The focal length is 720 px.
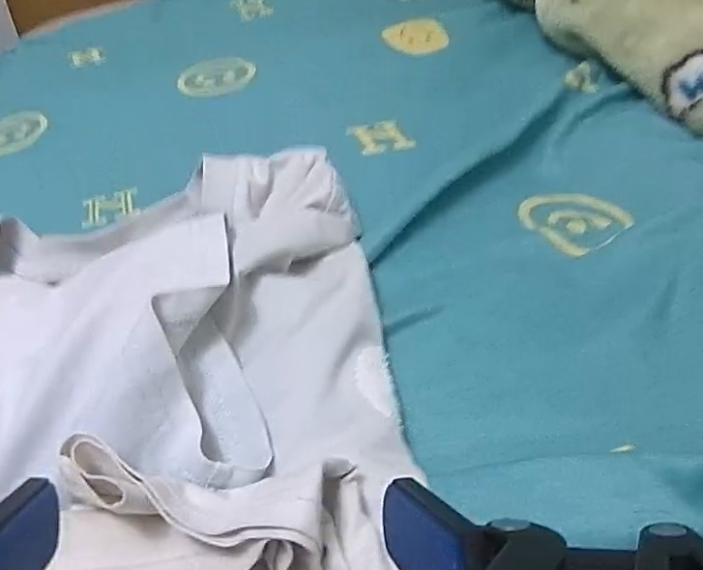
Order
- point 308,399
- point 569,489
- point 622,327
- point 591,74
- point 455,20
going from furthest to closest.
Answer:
point 455,20
point 591,74
point 622,327
point 308,399
point 569,489

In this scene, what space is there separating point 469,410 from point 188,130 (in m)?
0.358

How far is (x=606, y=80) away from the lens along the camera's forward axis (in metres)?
0.580

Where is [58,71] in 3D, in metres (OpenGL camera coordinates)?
(-0.326, 0.251, -0.750)

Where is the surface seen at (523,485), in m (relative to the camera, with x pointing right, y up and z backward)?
(0.069, -0.076, -0.267)

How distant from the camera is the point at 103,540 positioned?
239mm

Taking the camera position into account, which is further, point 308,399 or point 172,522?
point 308,399

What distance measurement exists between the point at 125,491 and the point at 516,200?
33.1 centimetres

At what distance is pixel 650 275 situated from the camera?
1.318 feet

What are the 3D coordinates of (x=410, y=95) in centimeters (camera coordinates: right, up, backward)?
(5.2, 15.8, -58.8)

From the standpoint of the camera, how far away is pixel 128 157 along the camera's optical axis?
54.5 cm

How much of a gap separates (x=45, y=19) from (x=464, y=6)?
0.670 m

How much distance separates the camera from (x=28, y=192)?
0.521 metres

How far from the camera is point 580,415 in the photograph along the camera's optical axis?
32.1 centimetres

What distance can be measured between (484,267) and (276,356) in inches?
5.98

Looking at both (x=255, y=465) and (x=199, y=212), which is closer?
(x=255, y=465)

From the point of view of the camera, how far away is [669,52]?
1.717ft

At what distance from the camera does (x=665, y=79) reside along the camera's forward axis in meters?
0.524

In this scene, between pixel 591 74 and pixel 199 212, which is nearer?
pixel 199 212

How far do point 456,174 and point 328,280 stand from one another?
0.155 metres

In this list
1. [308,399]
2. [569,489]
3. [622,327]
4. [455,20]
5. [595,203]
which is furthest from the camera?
[455,20]

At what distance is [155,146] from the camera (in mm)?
555

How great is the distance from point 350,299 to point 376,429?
8.0 centimetres
